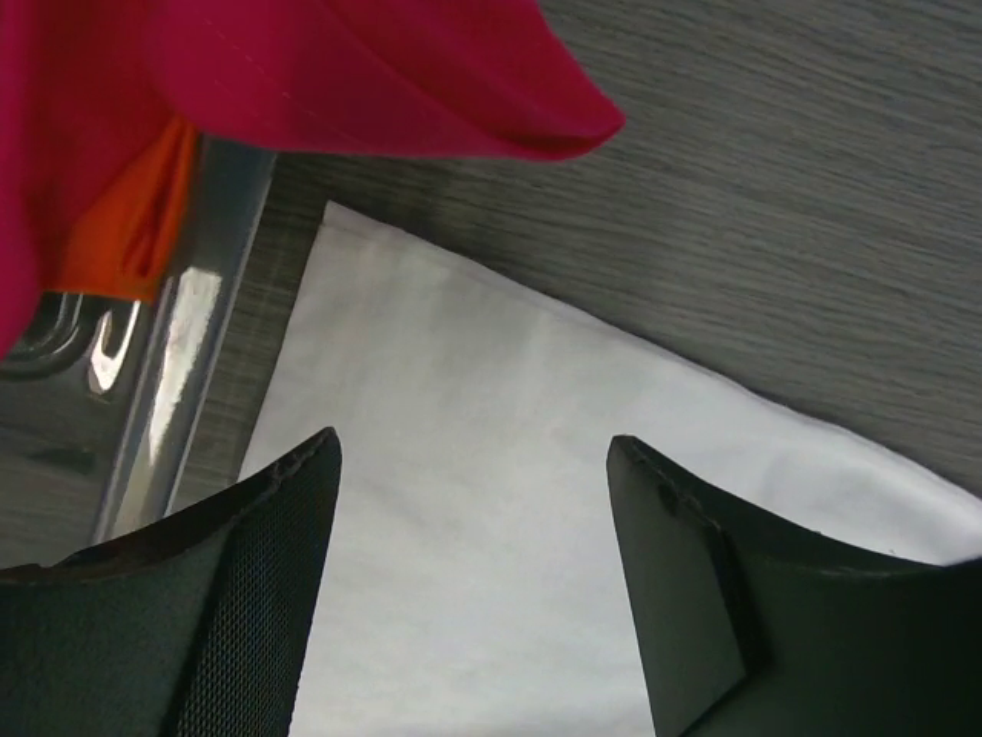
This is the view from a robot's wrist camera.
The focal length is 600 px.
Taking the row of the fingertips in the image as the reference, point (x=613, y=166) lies above it.
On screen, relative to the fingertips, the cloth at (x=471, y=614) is lower.
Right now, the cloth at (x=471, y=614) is 11.4 cm from the gripper tips.
